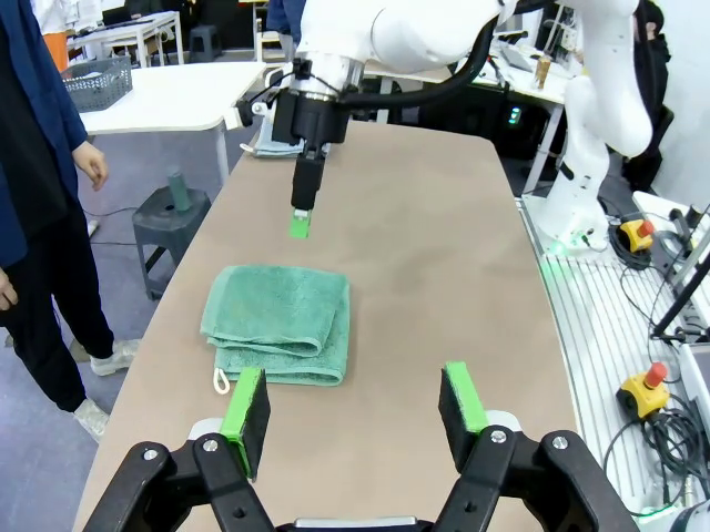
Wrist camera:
(1) For this image, determine the depth of the point at (159,75).
a) 2615mm
b) 1288mm
Solution: b
(2) distance the person at (39,188) and the green towel at (280,338)
a) 295mm
b) 641mm
c) 435mm
d) 944mm
Solution: b
(3) Distance between the point at (159,75) and the point at (368,379) please
a) 1415mm
b) 5769mm
c) 700mm
d) 2857mm
Solution: a
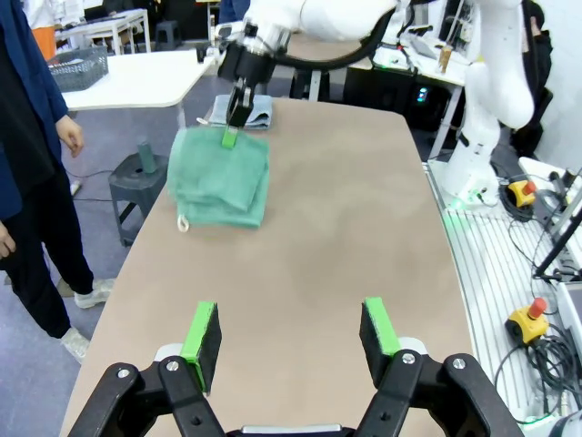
(4) For this image, determine the depth of the point at (311,271).
a) 547mm
b) 277mm
Solution: a
(5) distance the point at (523,318) and the basket at (80,68)
a) 3743mm
b) 2473mm
c) 1634mm
Solution: c
(6) Distance between the point at (311,271) and the point at (275,307) please
a) 49mm
b) 91mm
Solution: b
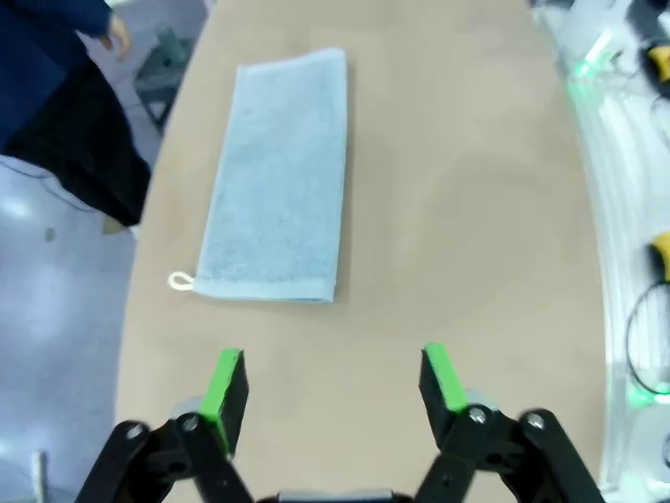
(7) For this image, determine the depth of the towel at (282,179).
a) 461mm
b) 225mm
Solution: a
(8) distance the towel at (282,179) and the point at (506,25)
a) 713mm
b) 296mm
c) 460mm
d) 1107mm
Solution: c
(9) Distance between the point at (613,234) and the point at (65,387) please
a) 1962mm
b) 500mm
c) 991mm
d) 3885mm
Solution: a
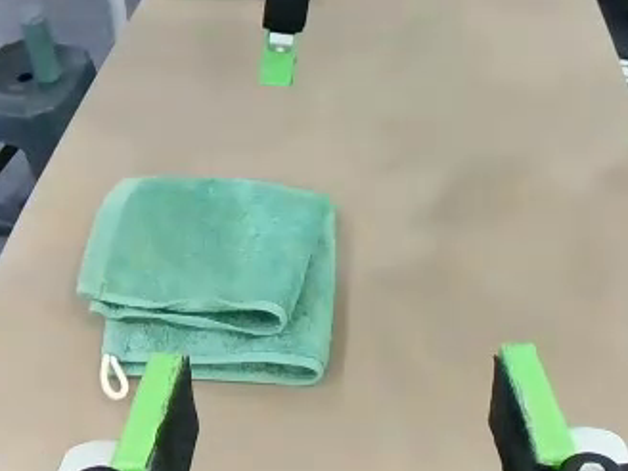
(10) For this image, determine the depth of the green towel at (215,303).
a) 509mm
b) 1114mm
Solution: a
(11) distance the point at (481,347) and the green towel at (215,303)
a) 106mm
b) 203mm
c) 56mm
d) 386mm
Solution: b
(12) Distance between the point at (337,341) and the point at (313,98) please
a) 459mm
b) 284mm
Solution: b
